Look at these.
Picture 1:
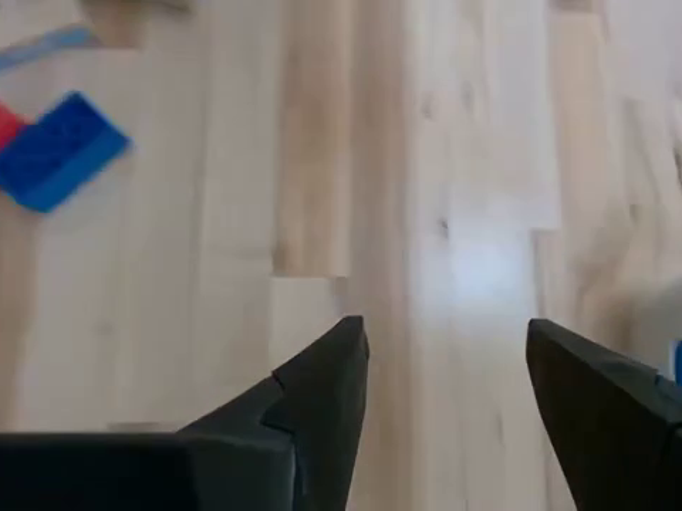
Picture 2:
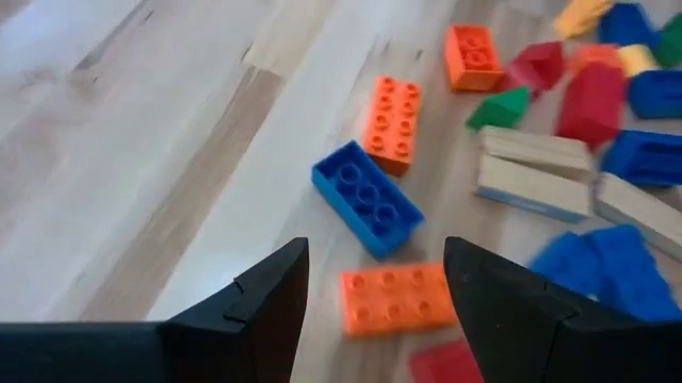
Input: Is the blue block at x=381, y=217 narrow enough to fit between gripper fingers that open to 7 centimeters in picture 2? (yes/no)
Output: yes
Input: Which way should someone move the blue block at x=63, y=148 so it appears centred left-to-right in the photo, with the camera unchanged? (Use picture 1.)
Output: right
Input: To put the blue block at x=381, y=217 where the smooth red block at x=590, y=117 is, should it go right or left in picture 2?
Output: right
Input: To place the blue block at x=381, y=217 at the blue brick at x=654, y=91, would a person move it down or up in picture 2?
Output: up
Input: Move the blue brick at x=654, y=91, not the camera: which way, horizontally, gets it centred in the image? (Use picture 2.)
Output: left
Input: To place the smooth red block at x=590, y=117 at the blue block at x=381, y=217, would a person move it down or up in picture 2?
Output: down
